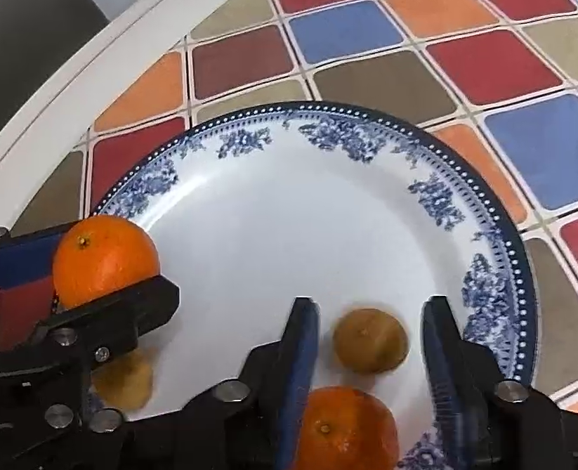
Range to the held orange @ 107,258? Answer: 13.5 cm.
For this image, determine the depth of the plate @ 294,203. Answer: 20.5 cm.
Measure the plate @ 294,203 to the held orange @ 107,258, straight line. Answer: 9.7 cm.
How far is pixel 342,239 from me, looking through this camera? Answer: 18.9 cm.
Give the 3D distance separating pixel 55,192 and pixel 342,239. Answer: 19.2 cm.
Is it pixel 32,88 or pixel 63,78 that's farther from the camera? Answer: Pixel 32,88.
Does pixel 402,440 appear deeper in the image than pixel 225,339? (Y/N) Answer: N.
